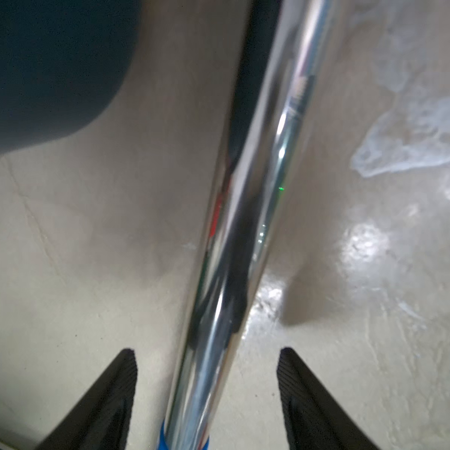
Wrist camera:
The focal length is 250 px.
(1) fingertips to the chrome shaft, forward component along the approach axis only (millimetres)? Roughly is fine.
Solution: 19 mm more.
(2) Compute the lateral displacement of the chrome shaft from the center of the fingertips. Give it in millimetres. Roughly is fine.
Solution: For the chrome shaft: 21 mm right.
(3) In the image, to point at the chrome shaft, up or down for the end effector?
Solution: Should be up.
